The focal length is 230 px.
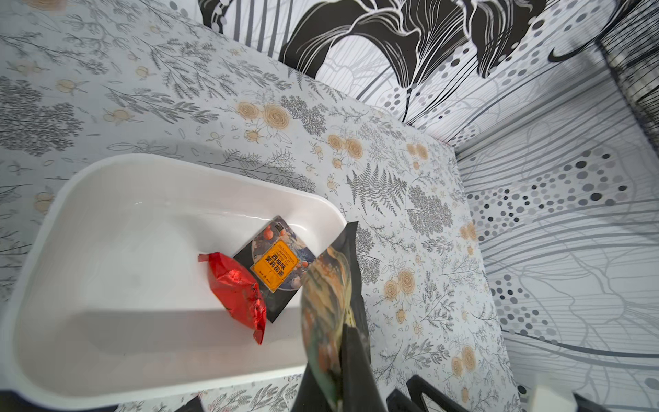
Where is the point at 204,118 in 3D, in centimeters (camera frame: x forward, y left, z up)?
(29.4, 16.4, 10.5)

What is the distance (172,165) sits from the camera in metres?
0.20

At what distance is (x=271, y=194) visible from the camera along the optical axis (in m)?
0.25

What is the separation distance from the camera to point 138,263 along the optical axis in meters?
0.21

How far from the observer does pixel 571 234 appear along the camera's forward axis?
480mm

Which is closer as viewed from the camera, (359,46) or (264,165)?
(264,165)

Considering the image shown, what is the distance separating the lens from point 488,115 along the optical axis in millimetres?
565

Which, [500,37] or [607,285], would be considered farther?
[607,285]

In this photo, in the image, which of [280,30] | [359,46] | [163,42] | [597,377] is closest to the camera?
[163,42]

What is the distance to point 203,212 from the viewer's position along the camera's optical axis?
0.25 m

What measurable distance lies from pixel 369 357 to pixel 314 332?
286 mm

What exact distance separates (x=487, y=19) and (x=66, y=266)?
0.59 metres

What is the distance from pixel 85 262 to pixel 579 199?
30.25 inches

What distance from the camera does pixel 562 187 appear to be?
19.64 inches

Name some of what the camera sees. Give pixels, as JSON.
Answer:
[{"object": "dark sachet", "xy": [332, 296]}]

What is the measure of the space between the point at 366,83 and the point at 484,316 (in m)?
0.51

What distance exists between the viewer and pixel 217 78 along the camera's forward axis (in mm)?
321

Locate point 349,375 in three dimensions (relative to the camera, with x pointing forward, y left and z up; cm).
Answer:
(6.7, -0.5, -4.6)
